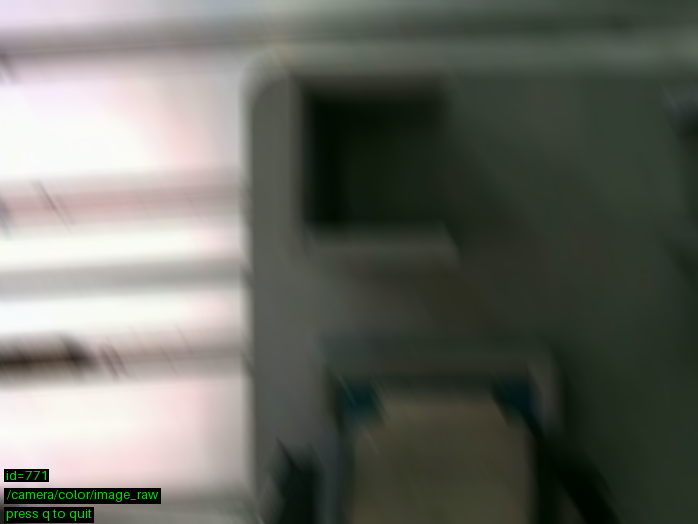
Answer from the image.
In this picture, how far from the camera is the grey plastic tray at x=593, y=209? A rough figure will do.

6 inches

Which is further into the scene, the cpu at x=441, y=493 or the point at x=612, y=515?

The cpu at x=441, y=493

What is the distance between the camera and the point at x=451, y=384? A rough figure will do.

6 inches

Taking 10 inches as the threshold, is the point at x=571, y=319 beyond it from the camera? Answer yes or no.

No

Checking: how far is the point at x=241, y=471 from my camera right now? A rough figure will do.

7 inches

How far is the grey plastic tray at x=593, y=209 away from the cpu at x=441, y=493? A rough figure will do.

3 inches

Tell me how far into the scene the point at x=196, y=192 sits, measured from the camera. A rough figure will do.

7 inches

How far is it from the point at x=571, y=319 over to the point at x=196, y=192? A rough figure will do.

4 inches

